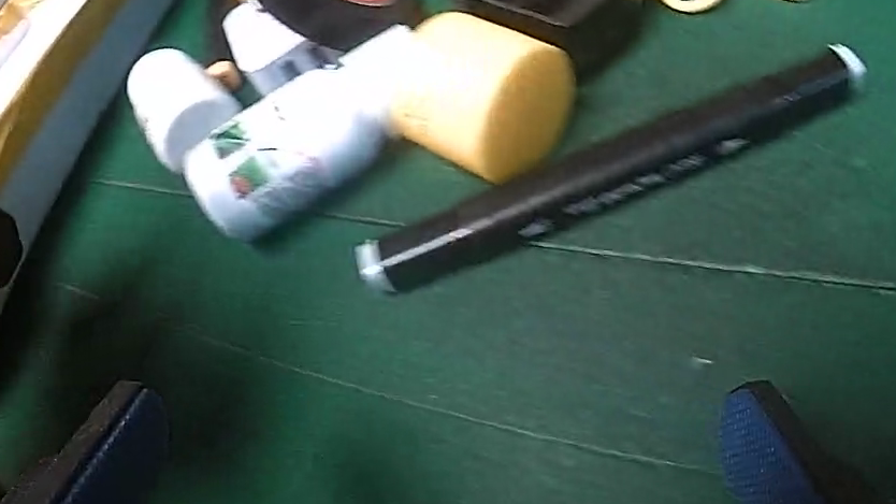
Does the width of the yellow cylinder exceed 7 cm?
no
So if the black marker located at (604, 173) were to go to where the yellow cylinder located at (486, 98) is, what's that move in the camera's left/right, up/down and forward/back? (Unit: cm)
left 2.9 cm, up 1.8 cm, back 0.2 cm
